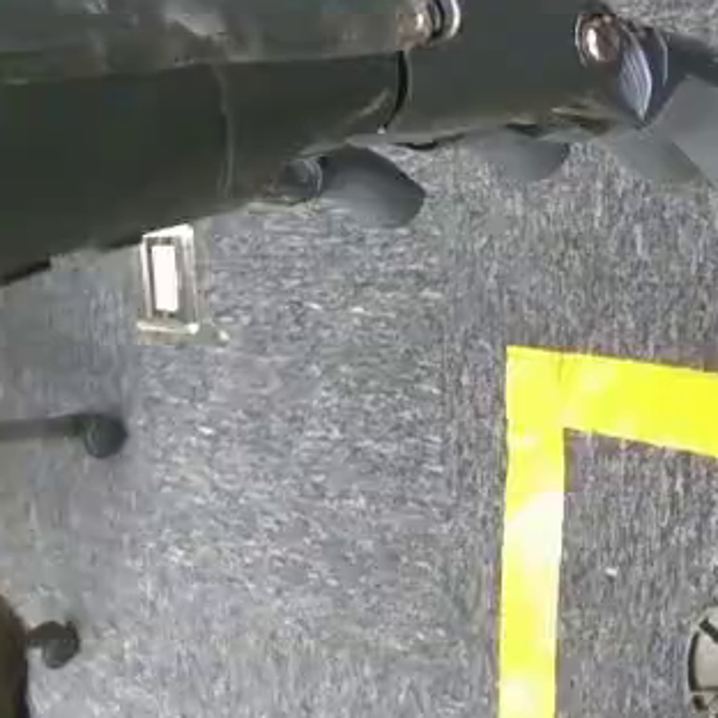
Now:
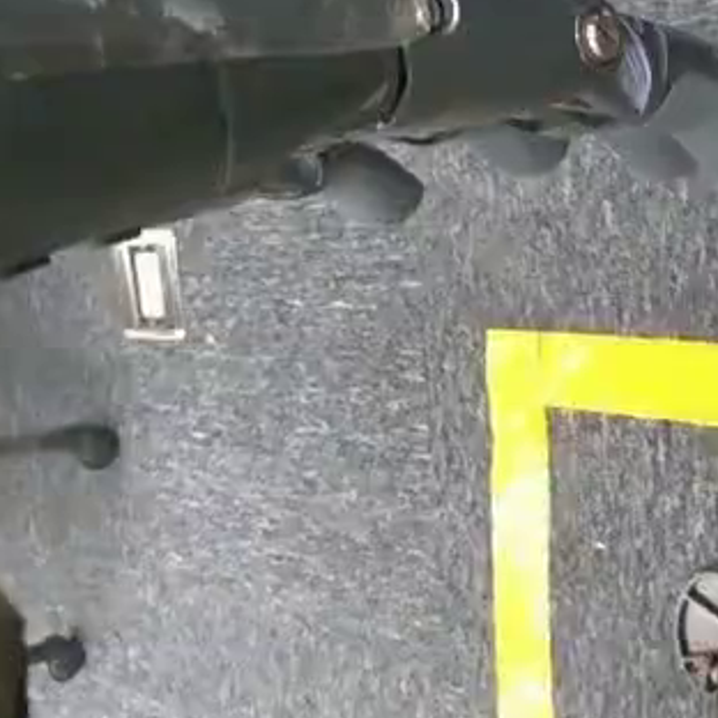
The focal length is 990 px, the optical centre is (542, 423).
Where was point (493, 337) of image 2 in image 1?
[514, 354]
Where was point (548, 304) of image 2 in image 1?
[573, 325]
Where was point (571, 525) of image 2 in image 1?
[584, 549]
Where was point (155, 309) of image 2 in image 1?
[169, 302]
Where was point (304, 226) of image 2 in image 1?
[327, 230]
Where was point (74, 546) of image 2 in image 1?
[75, 533]
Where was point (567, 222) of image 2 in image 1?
[596, 243]
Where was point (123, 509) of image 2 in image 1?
[125, 500]
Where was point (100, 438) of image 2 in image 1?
[106, 427]
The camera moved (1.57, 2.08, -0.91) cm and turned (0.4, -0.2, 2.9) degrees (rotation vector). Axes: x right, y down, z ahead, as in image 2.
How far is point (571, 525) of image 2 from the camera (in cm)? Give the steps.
Same point in image 1: (584, 549)
Lens distortion: small
Without the rotation = (584, 549) rotated by (-0.4, 0.2, -2.9) degrees = (594, 554)
Shift in y = 554 - 525 = 29 px
Pixels from centre = 554 - 423 = 131 px
Depth = (focal length · move down - pixels from centre · move ahead) / shift = (990 · 2.08 - 131 · (-0.91)) / 29 = (2059.2 - (-119.21)) / 29 = 2178.41 / 29 = 75.1 cm
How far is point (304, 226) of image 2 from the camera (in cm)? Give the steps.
Same point in image 1: (327, 230)
Lens distortion: small
Without the rotation = (327, 230) rotated by (-0.4, 0.2, -2.9) degrees = (322, 248)
Shift in y = 248 - 226 = 22 px
Pixels from centre = 248 - 423 = -175 px
Depth = (focal length · move down - pixels from centre · move ahead) / shift = (990 · 2.08 - (-175) · (-0.91)) / 22 = (2059.2 - 159.25) / 22 = 1899.95 / 22 = 86.4 cm
